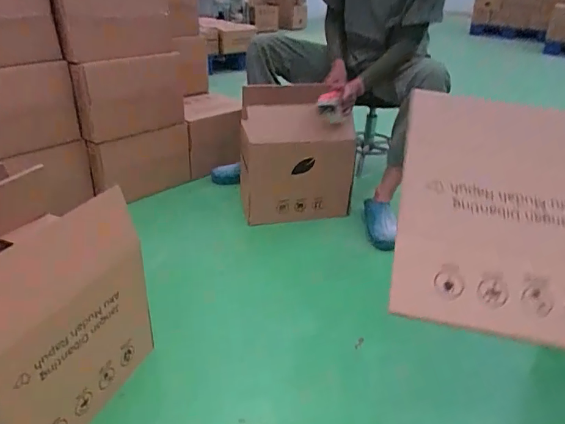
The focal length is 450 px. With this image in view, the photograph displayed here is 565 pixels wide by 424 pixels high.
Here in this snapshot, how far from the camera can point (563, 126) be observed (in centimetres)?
84.4

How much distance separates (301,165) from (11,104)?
87.7cm

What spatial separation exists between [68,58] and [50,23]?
108mm

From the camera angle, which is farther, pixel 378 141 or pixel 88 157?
pixel 378 141

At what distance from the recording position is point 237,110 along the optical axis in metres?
1.848

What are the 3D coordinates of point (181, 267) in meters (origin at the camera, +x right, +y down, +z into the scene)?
(-0.311, 0.170, 1.380)

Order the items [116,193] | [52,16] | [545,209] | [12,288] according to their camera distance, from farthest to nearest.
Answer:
[52,16] > [116,193] > [545,209] > [12,288]

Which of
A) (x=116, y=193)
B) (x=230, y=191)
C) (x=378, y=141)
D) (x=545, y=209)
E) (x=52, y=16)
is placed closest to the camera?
(x=545, y=209)

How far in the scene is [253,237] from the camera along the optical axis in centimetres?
151.0

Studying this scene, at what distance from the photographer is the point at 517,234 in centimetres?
72.8

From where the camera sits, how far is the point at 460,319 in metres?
0.653

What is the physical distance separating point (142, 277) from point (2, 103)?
750mm

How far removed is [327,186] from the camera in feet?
5.110

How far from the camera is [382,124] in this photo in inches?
77.20

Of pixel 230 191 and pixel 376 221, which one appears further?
pixel 230 191

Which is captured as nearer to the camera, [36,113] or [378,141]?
[36,113]

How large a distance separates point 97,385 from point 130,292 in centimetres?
18.5

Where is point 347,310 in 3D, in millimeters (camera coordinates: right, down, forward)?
(176, 266, 1212)

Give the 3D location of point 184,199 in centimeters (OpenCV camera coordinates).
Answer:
(-37.1, -4.7, 169.6)

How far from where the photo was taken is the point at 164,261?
1.392m

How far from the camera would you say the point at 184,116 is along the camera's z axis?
6.078 feet

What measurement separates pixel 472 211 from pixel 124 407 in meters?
0.764

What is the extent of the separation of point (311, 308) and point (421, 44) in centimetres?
109.4
